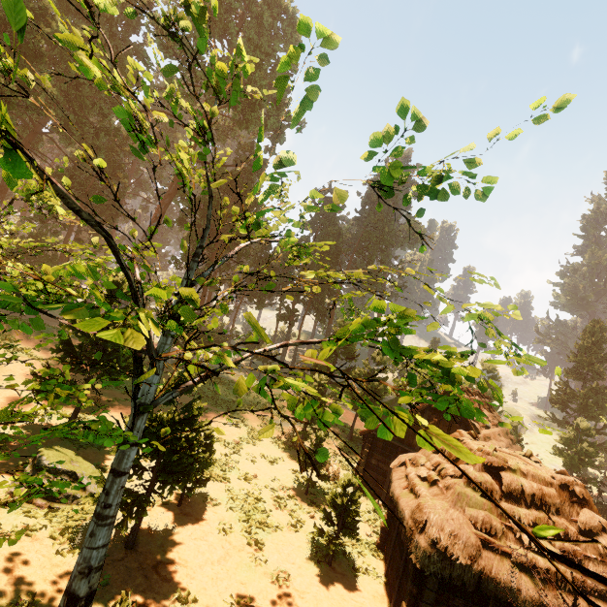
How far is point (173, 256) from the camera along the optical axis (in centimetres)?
3575

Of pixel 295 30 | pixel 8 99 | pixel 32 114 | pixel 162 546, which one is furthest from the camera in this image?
pixel 295 30

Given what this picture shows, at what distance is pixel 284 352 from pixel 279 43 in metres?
44.3

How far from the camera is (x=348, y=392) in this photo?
30271 millimetres

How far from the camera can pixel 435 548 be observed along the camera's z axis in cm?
900

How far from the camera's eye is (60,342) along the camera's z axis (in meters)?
15.5

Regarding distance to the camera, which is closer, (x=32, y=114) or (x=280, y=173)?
(x=280, y=173)

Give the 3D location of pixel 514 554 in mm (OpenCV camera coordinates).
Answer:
(5963, 7089, 8807)

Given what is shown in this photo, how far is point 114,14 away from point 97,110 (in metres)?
40.7

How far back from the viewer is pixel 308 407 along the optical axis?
13.3 feet

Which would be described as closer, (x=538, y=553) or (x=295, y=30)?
(x=538, y=553)

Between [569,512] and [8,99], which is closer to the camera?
[569,512]

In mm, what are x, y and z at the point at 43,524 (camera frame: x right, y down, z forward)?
(-8692, 7354, 10323)

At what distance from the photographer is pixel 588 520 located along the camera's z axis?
9.50 meters

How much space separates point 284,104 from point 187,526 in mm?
38887

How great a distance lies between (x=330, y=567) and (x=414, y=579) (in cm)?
458

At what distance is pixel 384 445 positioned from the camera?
1956 cm

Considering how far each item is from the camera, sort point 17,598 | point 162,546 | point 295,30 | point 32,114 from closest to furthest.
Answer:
point 17,598 → point 162,546 → point 32,114 → point 295,30

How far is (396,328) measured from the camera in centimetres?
559

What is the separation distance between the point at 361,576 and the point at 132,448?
1194 centimetres

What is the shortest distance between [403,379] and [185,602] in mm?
9514

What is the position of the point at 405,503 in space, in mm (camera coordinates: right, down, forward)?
(3630, 7113, 11049)

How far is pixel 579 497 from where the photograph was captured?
10.1 m
